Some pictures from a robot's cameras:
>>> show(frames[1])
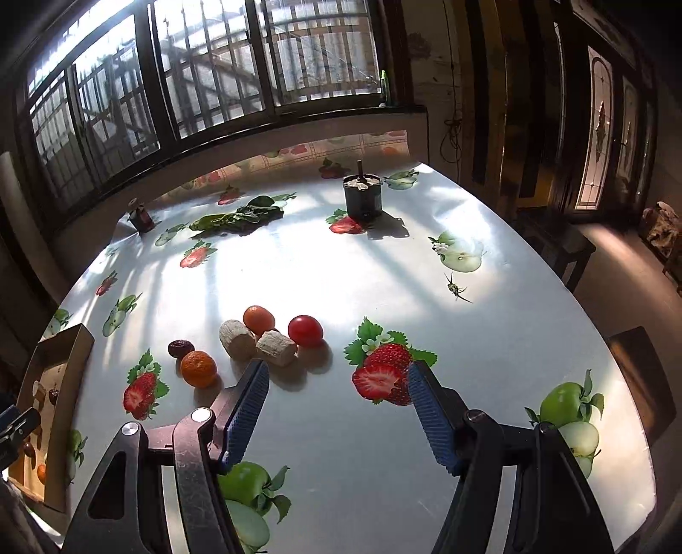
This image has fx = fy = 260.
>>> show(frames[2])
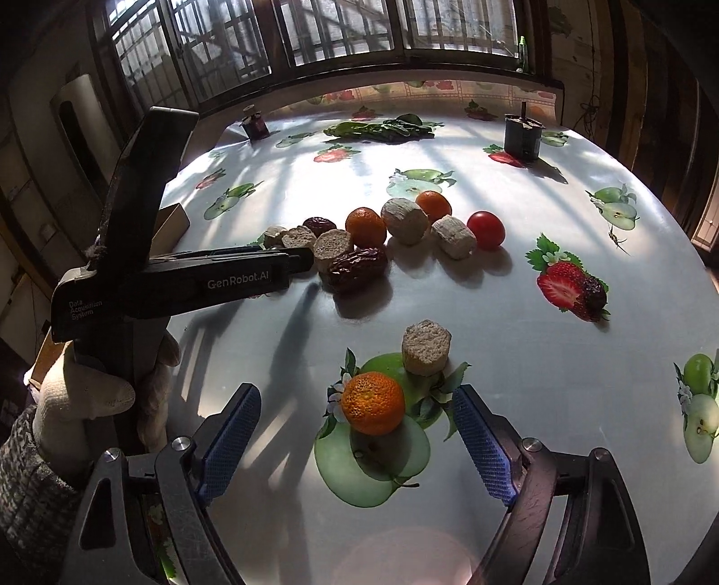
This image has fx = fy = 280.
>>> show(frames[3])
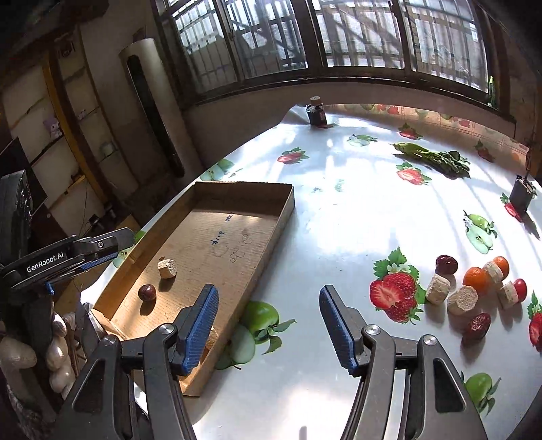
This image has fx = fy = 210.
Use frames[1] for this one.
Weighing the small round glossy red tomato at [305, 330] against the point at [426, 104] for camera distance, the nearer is the small round glossy red tomato at [305, 330].
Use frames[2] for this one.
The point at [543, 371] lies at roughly 136 mm from the camera.
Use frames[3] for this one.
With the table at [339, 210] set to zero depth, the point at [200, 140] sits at 1593 mm.
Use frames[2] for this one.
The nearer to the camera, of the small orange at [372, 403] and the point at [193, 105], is the small orange at [372, 403].
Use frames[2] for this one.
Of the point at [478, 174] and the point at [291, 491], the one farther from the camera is the point at [478, 174].
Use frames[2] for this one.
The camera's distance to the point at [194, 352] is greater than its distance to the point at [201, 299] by 85 mm.
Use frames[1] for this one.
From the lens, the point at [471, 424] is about 67 mm away.
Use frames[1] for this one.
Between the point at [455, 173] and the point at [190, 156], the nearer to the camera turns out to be the point at [190, 156].
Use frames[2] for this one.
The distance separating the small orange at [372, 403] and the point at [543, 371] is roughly 107 mm.
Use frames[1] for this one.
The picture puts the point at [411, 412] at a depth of 182 mm.
